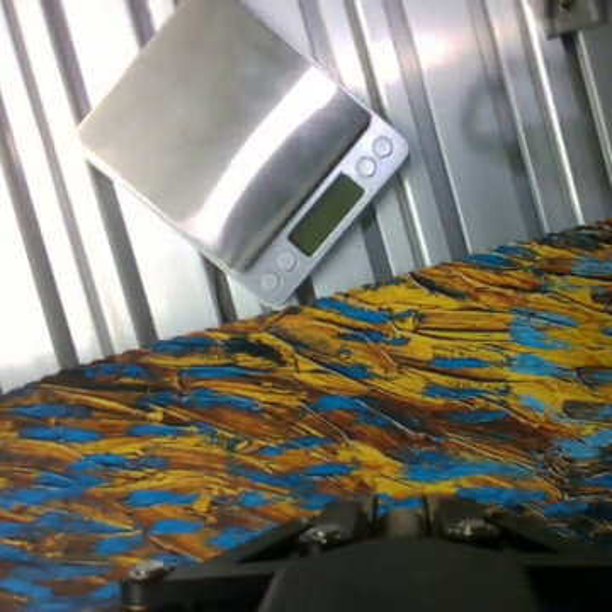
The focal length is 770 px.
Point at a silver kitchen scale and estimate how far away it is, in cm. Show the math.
Location: (228, 130)
Endpoints: (136, 57), (344, 229)
Apparent size = √((344 − 136)² + (229 − 57)²) = 270 px
Real size ≈ 12.3 cm
Distance from the camera = focal length × real size / apparent size = 770 × 12.3 / 270 = 35.1 cm
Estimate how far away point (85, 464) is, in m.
0.375
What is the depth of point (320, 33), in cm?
37.2
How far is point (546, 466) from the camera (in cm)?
38.3
